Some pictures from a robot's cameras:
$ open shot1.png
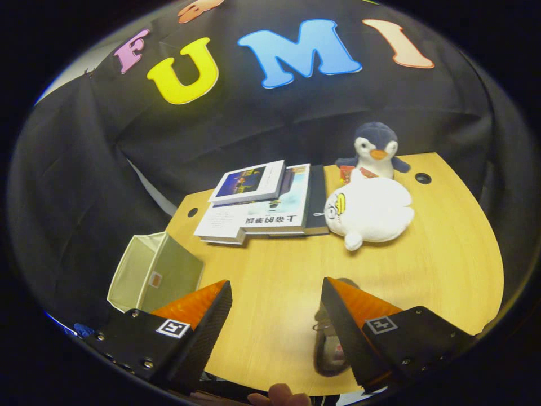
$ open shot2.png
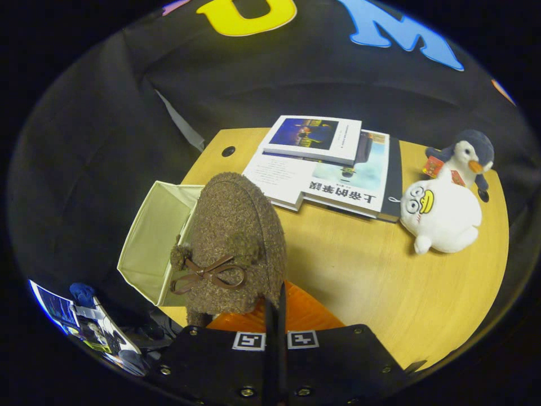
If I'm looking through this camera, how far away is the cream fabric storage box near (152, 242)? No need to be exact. 413 mm
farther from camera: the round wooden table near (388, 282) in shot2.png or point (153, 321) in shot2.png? Point (153, 321) in shot2.png
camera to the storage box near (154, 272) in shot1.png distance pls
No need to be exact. 327 mm
